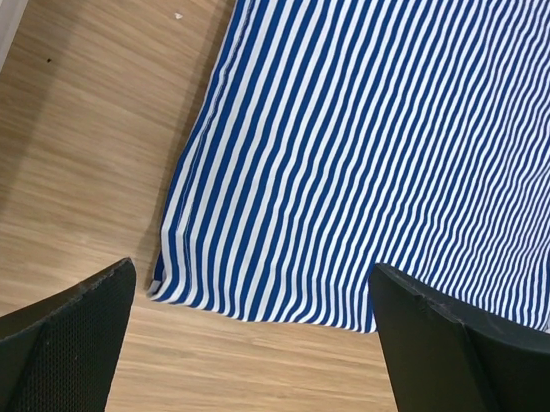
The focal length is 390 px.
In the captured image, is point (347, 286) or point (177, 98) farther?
point (347, 286)

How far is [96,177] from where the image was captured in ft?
0.666

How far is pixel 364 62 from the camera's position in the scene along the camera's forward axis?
0.270 meters

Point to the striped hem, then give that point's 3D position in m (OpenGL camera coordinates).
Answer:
(363,158), at (0.063, 0.034, -0.285)

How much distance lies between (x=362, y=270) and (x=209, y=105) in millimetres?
171

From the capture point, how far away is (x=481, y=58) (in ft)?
1.054

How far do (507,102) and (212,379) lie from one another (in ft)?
1.089

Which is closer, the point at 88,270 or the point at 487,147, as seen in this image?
the point at 88,270

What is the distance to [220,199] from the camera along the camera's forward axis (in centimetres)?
23.9

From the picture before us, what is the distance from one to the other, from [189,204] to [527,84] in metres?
0.321

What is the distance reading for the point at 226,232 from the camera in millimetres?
245

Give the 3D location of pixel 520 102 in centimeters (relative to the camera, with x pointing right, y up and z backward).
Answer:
(21.8, 9.2, -35.6)

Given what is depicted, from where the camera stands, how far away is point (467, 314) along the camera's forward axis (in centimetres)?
9.3

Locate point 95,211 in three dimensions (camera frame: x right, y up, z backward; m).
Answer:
(-0.096, -0.003, -0.206)

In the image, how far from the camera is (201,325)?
0.249 m

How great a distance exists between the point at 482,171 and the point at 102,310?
341 millimetres

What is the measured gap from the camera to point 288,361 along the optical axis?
0.290 meters

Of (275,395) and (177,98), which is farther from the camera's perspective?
(275,395)
